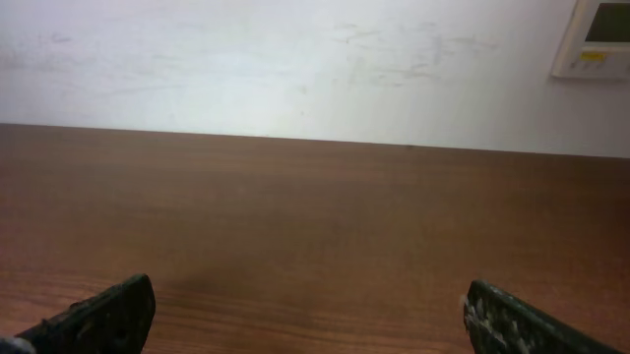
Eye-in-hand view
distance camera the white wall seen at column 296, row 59 I'd estimate 561 millimeters.
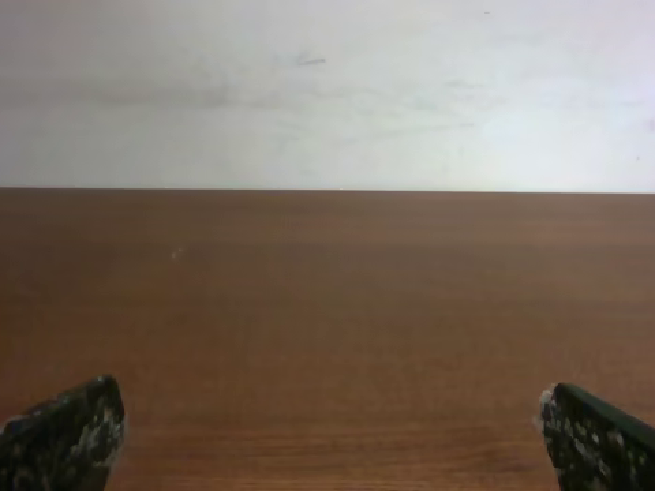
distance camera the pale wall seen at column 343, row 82 I'd estimate 559 millimeters.
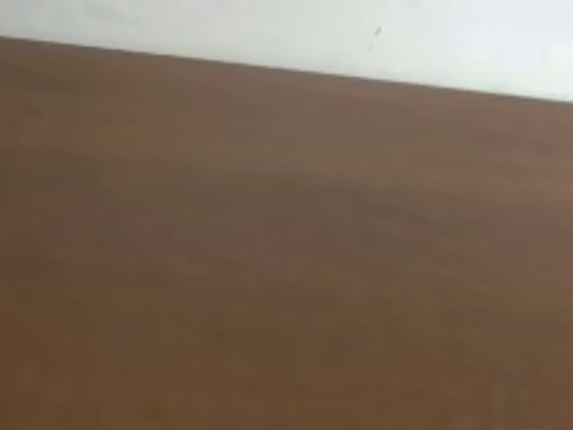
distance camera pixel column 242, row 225 I'd estimate 455 millimeters.
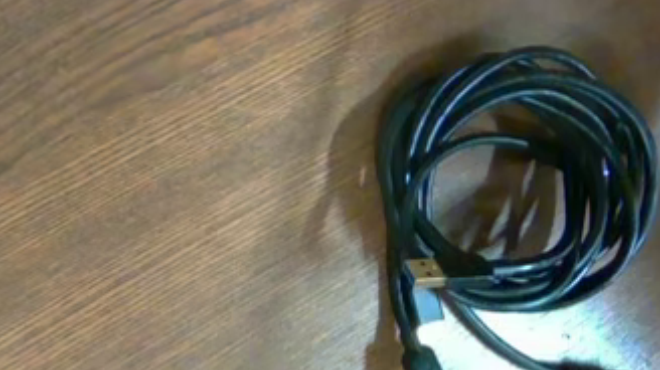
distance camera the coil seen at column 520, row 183 I'd estimate 328 millimeters.
